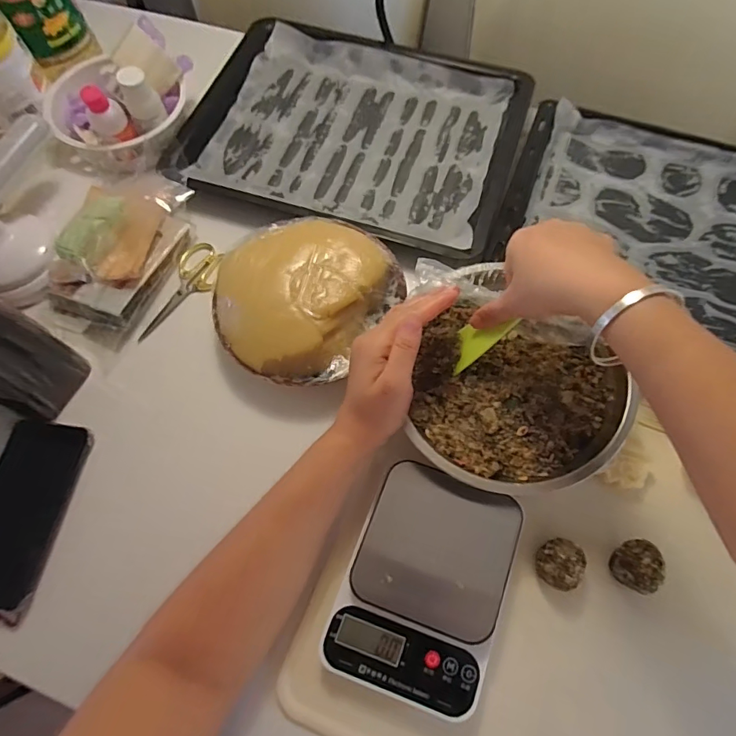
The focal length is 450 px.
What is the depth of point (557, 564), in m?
0.374
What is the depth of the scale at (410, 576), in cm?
38.5
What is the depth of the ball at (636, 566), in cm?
39.0
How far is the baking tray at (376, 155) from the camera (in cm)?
57.2
